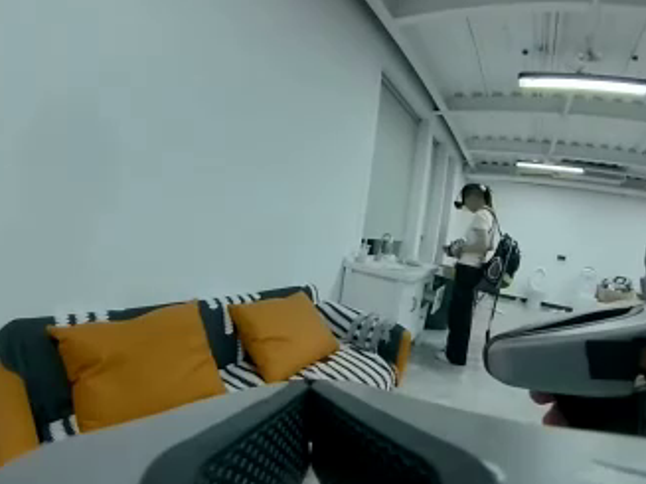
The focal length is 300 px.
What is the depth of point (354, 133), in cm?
203.7
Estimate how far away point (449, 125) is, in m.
3.801
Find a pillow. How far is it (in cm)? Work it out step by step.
Location: (283, 334)
Edge pixels: (265, 300), (302, 365)
Apparent span = √((302 - 265)² + (365 - 300)²) = 75 px
Physical span ≈ 33.3 cm
Depth = focal length × physical span / apparent span = 300 × 33.3 / 75 = 133.2 cm
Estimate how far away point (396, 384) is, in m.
1.385
